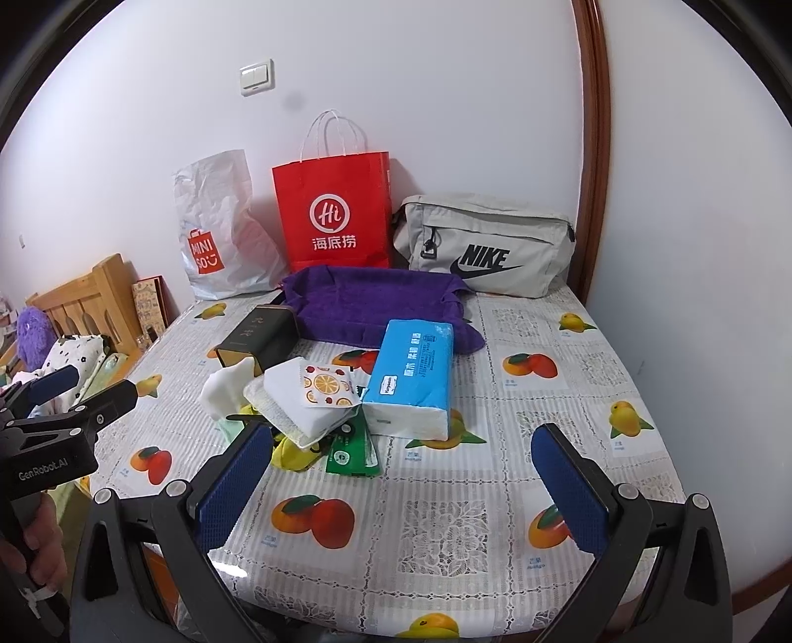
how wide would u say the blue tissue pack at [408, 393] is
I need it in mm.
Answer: 85 mm
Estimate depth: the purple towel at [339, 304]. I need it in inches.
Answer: 22.4 in
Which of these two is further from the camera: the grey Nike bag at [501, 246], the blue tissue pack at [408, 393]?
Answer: the grey Nike bag
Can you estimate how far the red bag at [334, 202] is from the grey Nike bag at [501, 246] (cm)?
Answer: 34.1 cm
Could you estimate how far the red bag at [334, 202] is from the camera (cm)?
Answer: 56.1 cm
